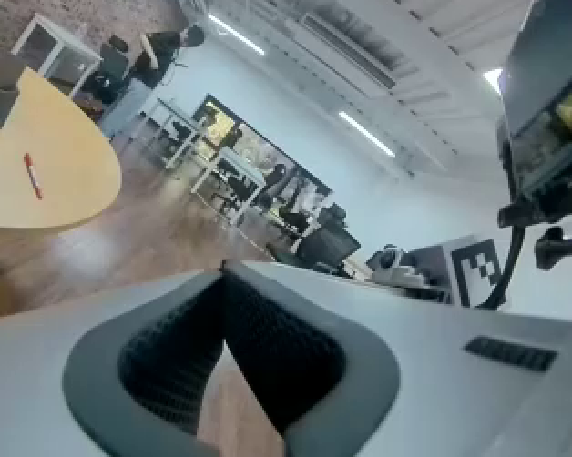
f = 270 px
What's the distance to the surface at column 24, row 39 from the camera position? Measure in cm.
Around 137.9cm.
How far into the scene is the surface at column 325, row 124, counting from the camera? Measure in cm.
The camera is 426.9cm from the surface at column 325, row 124.
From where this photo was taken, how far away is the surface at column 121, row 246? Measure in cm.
Estimated at 139.1cm.
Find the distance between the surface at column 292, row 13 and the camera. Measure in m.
Close to 2.773m.
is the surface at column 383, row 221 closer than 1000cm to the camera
Yes.
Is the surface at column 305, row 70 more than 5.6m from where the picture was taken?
No.
